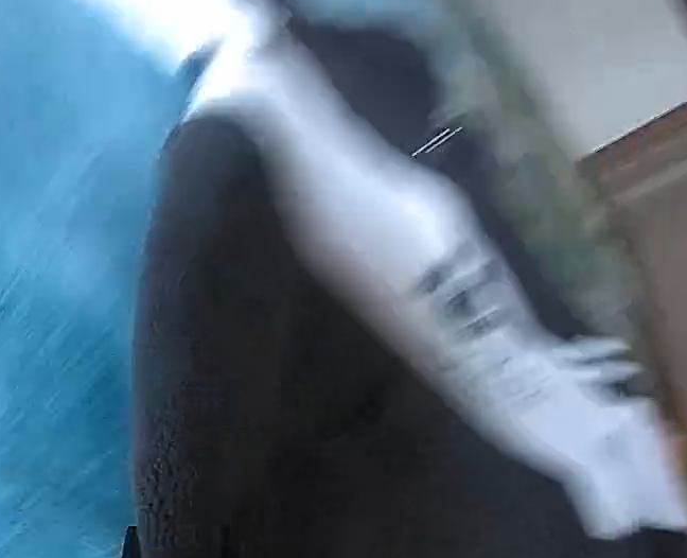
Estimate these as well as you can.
<question>I'd like to know which is nearer the camera: pixel (677, 288) or pixel (85, 436).
A) pixel (677, 288)
B) pixel (85, 436)</question>
<answer>B</answer>
<question>How far back from the lens is pixel (662, 162)?
A) 156.1 centimeters
B) 73.4 centimeters
C) 331.8 centimeters</question>
<answer>C</answer>
<question>What is the distance between the camera and pixel (189, 394)?
A) 8.9 centimeters
B) 12.6 centimeters</question>
<answer>B</answer>
